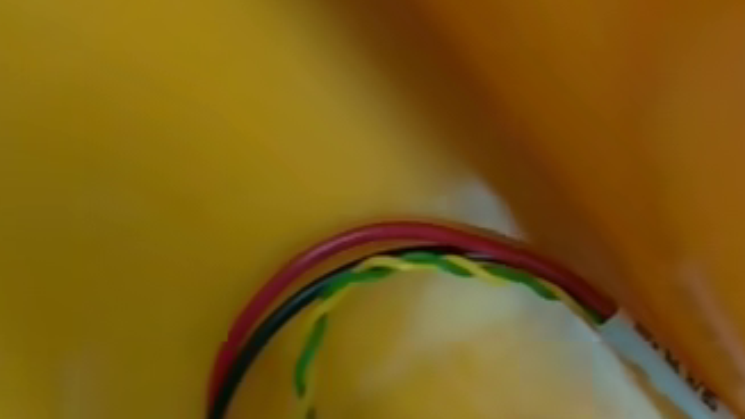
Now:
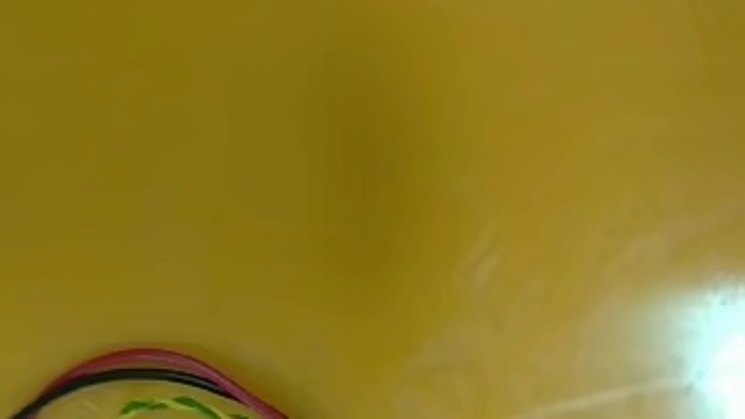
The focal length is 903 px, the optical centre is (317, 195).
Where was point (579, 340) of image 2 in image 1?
out of view
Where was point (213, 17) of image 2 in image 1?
out of view
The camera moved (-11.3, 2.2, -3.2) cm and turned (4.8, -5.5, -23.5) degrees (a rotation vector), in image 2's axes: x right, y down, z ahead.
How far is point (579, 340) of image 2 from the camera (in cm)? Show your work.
Same point in image 1: out of view, so can't triangulate
Depth by eye ≈ 14.7 cm
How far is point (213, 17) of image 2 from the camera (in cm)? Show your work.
Same point in image 1: out of view, so can't triangulate
Depth by eye ≈ 14.2 cm
